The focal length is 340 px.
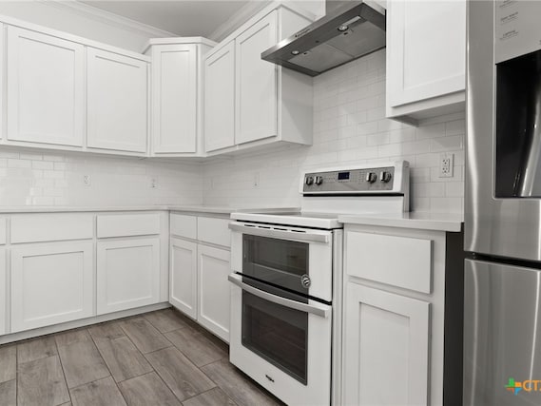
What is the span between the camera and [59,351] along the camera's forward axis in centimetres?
231

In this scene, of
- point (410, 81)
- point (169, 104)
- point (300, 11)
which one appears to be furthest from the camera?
point (169, 104)

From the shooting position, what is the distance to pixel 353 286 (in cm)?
134

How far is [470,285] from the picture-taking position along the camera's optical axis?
93 centimetres

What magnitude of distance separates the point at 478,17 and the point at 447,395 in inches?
45.3

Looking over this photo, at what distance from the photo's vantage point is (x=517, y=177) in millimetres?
908

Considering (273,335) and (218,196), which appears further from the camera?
(218,196)

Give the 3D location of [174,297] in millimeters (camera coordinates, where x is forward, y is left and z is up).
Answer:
(2968, 838, -825)

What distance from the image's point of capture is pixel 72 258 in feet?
8.79

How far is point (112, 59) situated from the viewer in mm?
3065

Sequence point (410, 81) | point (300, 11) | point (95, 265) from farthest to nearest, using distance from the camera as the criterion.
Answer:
point (95, 265) → point (300, 11) → point (410, 81)

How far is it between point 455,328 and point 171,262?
246 centimetres

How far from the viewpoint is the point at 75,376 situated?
78.1 inches

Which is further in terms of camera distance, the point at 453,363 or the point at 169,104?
the point at 169,104

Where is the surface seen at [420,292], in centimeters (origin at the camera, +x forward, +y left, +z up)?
(110, -50, -30)

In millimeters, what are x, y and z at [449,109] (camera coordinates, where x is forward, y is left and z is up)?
(1518, -826, 430)

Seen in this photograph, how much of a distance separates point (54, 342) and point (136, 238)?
36.9 inches

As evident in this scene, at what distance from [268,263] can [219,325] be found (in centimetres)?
86

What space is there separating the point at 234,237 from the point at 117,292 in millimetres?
1482

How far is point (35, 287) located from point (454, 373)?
108 inches

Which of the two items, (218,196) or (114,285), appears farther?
(218,196)

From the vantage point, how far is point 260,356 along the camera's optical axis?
1769 mm

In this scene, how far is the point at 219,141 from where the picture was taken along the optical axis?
2.98 meters
